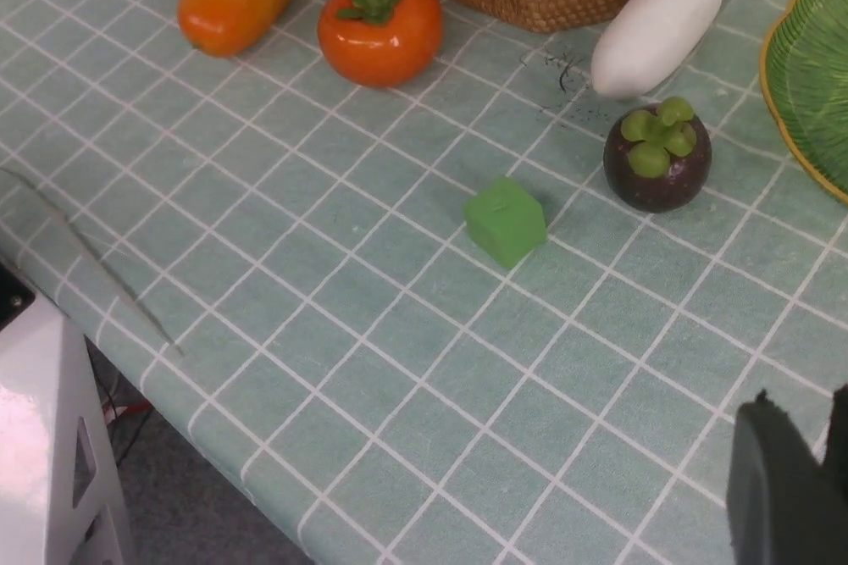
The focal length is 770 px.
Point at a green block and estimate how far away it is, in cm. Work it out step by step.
Location: (504, 212)
Edges: (481, 191), (530, 251)
Size in the image = √((530 − 481)² + (251 − 191)²) = 77 px
True size ≈ 4.6 cm
Depth = focal length × true size ÷ size in the image = 770 × 4.6 ÷ 77 = 46.0 cm
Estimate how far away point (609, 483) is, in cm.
39.2
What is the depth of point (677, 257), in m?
0.453
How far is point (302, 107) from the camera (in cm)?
56.2
